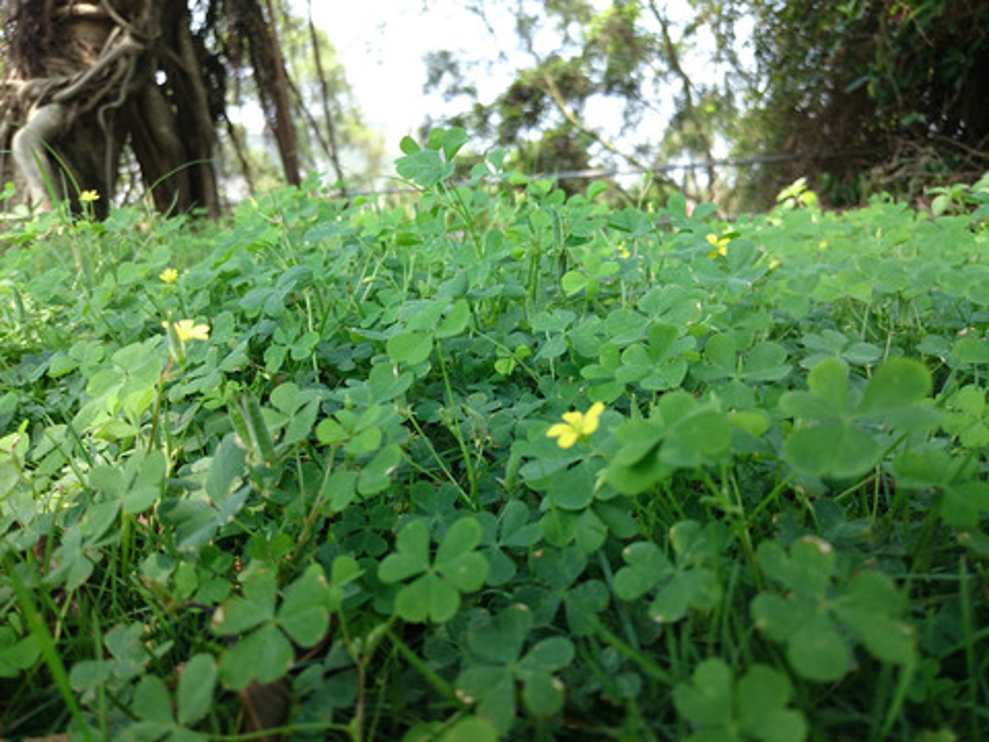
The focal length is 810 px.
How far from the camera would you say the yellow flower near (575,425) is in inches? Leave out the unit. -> 5.2
